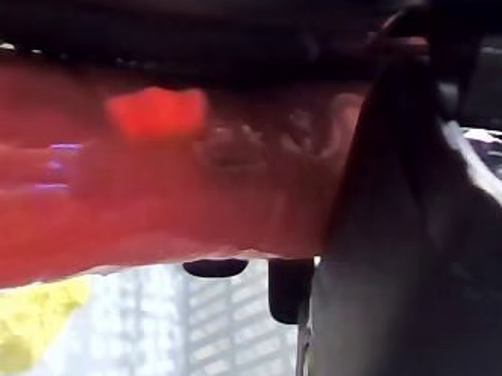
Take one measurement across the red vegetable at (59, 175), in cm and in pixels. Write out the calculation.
True size ≈ 3.2 cm
Endpoints: (59, 68), (59, 276)
Size in pixels = 276 − 68 = 208 px
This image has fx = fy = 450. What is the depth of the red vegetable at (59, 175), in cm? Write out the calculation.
Depth = focal length × true size / size in pixels = 450 × 3.2 / 208 = 6.9 cm
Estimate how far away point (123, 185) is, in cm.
6.9
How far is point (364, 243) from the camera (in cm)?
6.2
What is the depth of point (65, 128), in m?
0.067
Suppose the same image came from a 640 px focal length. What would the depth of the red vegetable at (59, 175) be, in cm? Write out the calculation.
Depth = focal length × true size / size in pixels = 640 × 3.2 / 208 = 9.8 cm
